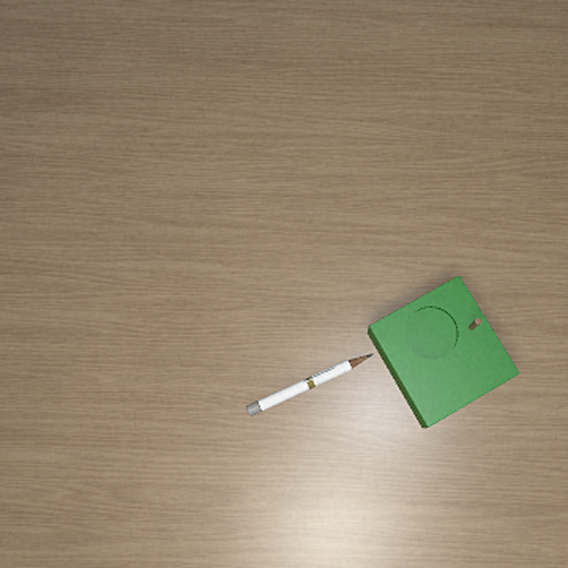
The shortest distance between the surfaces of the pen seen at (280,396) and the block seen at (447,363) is 0.2 inches.
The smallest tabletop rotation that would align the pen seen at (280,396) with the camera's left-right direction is 23°.
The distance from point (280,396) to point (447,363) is 5.4 inches.
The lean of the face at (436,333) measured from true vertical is 90°.
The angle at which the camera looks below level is 76°.
